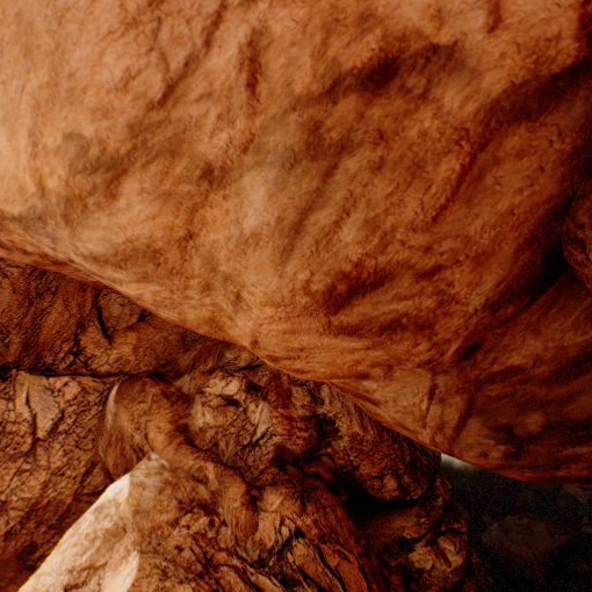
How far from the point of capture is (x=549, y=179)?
4.62 metres

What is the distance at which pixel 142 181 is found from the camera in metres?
5.27

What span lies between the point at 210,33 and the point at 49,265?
8.92 meters

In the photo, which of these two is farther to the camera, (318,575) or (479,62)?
(318,575)

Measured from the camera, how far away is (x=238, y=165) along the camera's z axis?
520 cm

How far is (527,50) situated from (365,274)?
322cm

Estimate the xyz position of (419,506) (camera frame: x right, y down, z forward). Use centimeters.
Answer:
(468, 795, 1419)

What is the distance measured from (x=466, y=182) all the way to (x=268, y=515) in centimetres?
1088

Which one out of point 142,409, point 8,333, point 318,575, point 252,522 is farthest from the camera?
point 8,333

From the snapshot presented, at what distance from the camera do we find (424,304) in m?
5.93

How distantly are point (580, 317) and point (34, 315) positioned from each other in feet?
67.5

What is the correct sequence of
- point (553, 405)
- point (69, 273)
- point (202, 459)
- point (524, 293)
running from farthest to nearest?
1. point (69, 273)
2. point (202, 459)
3. point (553, 405)
4. point (524, 293)

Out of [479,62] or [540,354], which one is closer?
[479,62]

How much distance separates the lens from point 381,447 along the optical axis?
566 inches

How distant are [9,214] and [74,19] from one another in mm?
3705

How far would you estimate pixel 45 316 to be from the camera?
691 inches

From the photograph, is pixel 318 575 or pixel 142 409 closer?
pixel 318 575

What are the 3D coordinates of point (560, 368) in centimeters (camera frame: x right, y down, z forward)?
(448, 122, 632)

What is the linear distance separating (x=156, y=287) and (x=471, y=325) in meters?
5.55

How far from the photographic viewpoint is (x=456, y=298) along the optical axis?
19.1ft

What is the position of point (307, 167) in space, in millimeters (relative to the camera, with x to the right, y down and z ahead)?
(154, -1792, 5142)

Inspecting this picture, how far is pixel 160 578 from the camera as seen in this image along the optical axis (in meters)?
9.30

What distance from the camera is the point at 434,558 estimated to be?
13086 millimetres
